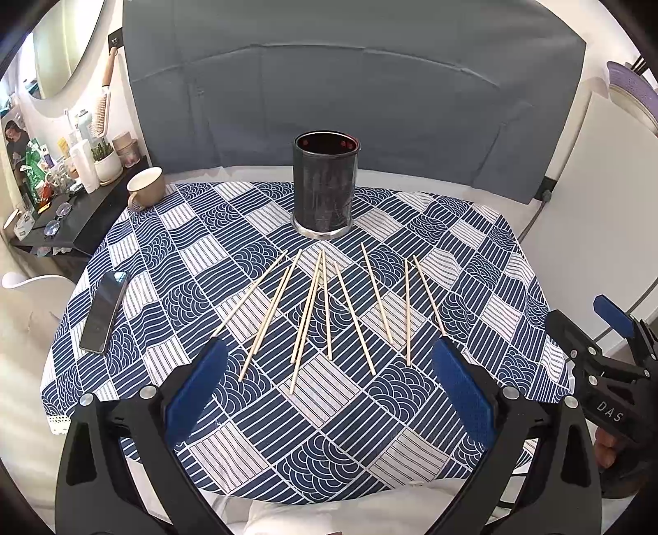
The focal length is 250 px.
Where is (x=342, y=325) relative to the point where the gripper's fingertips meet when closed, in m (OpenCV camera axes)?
(0.020, 0.046, 0.215)

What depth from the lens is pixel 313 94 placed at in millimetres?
452

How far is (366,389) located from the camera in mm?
289

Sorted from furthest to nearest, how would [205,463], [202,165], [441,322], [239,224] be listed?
[202,165]
[239,224]
[441,322]
[205,463]

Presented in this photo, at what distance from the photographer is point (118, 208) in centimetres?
47.2

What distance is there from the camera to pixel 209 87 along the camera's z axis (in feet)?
1.374

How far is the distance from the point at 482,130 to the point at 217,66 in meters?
0.635

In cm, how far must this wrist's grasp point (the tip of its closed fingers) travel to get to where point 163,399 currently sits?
8.8

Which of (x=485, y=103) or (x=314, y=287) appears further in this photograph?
(x=485, y=103)

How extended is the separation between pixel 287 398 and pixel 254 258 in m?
0.233

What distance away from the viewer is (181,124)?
0.486 m

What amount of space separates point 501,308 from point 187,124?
0.801m

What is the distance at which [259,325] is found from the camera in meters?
0.336

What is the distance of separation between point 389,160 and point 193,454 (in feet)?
2.249

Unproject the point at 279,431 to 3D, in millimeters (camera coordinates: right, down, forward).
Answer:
(-57, 192, 248)

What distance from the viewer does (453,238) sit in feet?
1.565

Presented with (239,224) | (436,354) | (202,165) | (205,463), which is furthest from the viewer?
(202,165)

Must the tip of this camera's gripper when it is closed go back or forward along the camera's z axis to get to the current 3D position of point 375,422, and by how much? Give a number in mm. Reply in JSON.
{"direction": "forward", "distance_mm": 131}

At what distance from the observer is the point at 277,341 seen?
1.063 feet

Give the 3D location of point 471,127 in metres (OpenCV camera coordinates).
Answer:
(0.347, -0.338, 0.470)

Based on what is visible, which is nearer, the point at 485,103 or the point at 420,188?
the point at 485,103

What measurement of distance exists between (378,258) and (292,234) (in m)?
0.161

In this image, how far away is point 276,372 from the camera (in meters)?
0.297

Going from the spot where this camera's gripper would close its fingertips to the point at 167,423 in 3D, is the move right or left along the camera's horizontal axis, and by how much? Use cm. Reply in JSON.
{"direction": "left", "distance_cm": 4.9}

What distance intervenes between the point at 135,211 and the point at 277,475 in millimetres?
606

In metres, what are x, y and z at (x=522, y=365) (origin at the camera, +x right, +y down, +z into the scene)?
(0.320, 0.161, 0.302)

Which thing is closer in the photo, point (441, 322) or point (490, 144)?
point (441, 322)
